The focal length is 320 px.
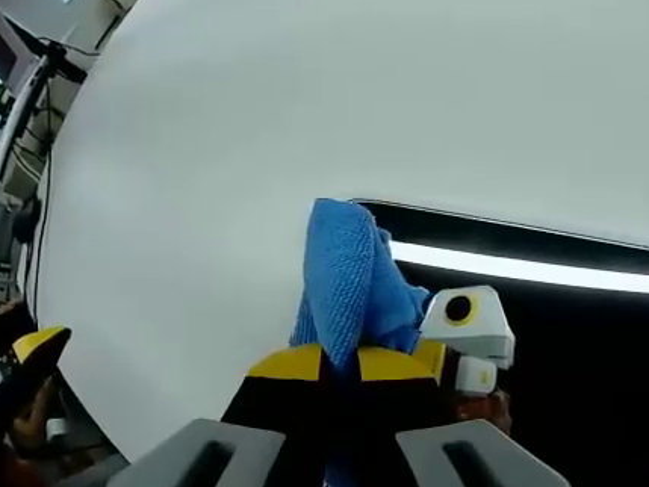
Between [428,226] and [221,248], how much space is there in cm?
13.2

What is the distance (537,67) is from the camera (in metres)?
0.143

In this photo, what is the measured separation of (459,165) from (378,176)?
4.5 cm

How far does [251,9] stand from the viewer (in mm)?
272

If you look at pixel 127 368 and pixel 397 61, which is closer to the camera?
pixel 397 61

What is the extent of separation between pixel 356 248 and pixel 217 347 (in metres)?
0.131

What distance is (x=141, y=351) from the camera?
219mm

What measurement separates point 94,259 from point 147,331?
0.428ft

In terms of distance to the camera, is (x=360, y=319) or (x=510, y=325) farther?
(x=510, y=325)

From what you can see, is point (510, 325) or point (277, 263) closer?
point (510, 325)

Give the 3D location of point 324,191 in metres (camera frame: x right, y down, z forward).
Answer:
(0.000, -0.030, 0.184)

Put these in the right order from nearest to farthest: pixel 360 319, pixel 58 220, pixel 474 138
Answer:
pixel 360 319
pixel 474 138
pixel 58 220

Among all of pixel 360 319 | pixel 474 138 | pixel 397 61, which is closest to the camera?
pixel 360 319

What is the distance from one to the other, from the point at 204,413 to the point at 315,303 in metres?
0.144

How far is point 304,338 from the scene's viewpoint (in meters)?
0.111

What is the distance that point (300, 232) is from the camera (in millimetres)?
184

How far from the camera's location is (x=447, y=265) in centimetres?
14.2

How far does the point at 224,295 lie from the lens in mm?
196

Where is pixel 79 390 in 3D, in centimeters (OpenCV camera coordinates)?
(-27.3, 18.0, 25.2)

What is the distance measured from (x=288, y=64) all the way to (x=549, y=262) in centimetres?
22.8

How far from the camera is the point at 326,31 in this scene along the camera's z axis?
21.7 centimetres

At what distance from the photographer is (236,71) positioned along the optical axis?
0.813 ft

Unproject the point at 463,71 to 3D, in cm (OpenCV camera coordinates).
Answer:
(8.8, -10.4, 16.3)
